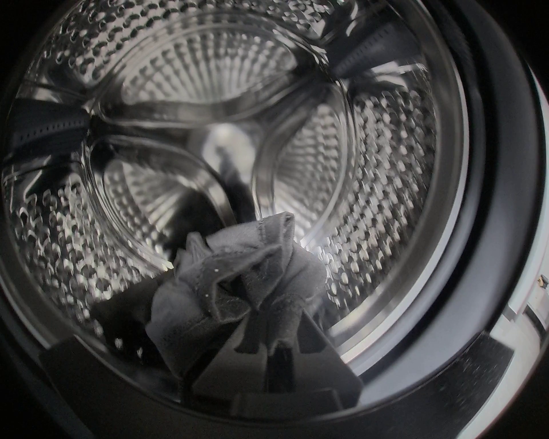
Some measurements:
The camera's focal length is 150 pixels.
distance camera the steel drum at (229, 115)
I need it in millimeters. The camera is 174mm from the steel drum at (229, 115).
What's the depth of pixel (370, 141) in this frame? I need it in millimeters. Roughly 209mm.
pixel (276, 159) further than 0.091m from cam Yes
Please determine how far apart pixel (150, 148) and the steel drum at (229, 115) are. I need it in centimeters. They're about 12.4cm apart.
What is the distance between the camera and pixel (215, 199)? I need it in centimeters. Roughly 21.0cm from the viewpoint.
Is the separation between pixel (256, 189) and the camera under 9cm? No
